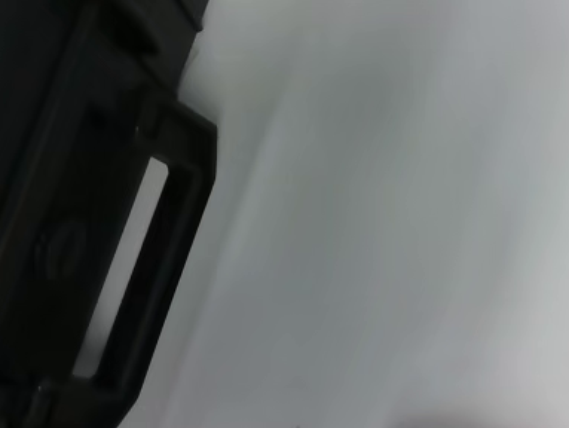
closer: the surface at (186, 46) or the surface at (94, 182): the surface at (94, 182)
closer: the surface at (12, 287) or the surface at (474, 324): the surface at (12, 287)
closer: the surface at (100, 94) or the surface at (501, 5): the surface at (100, 94)
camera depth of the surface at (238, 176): 0.346m
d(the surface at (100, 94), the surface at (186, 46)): 0.079m
